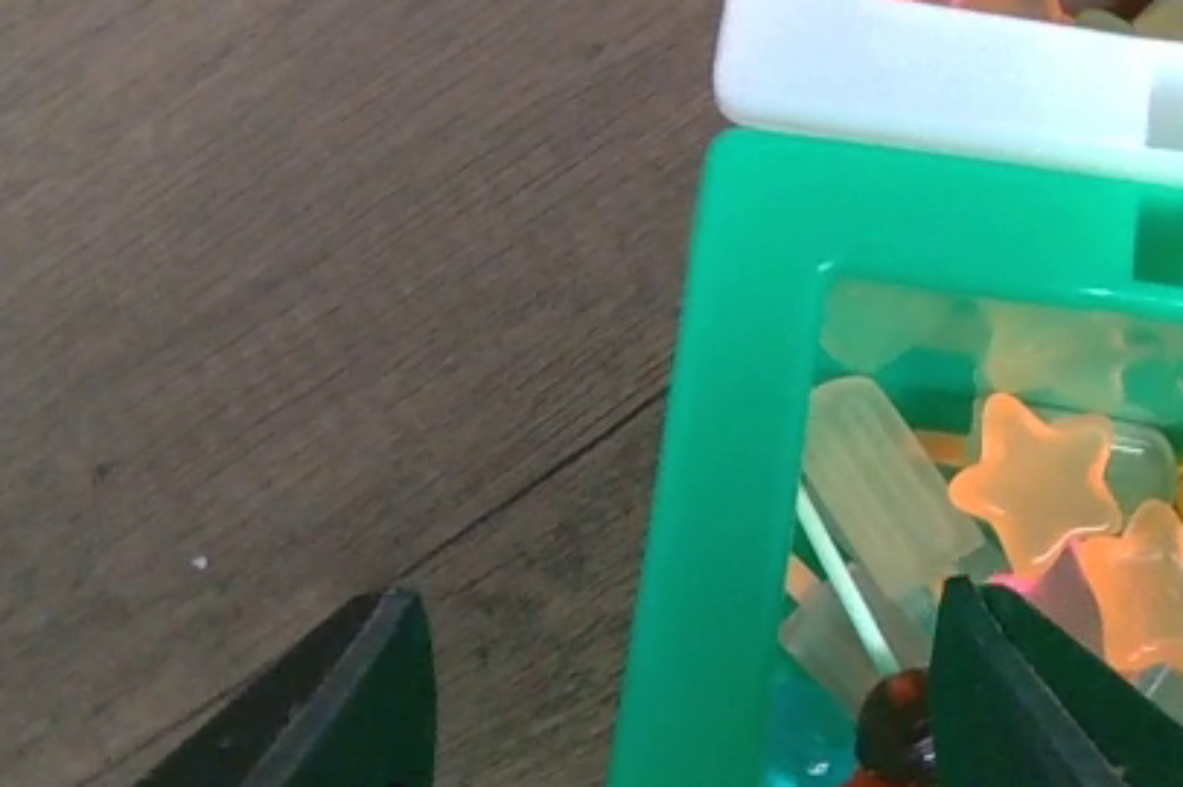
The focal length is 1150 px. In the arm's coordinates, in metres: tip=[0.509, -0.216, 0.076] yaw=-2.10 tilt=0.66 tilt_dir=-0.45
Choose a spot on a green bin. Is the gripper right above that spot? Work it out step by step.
Green bin: at (741, 406)
Going straight down, the gripper lands at: (686, 656)
Gap right in the image: about 0.006 m
Gap up in the image: about 0.020 m
Image right, in the arm's axes = (cos(yaw), sin(yaw)) = (cos(-2.10), sin(-2.10)) = (-0.505, -0.863)
Image up, in the arm's axes = (-sin(yaw), cos(yaw)) = (0.863, -0.505)
Move = gap right * image right + gap up * image up = 0.006 * (-0.505, -0.863) + 0.020 * (0.863, -0.505) = (0.014, -0.015) m
Goal = tip + move = (0.509, -0.216) + (0.014, -0.015) = (0.523, -0.231) m
Length of the move = sqrt(0.014^2 + (-0.015)^2) = 0.021 m
Lined up (within 0.02 m)? 0.021 >= 0.02, so no
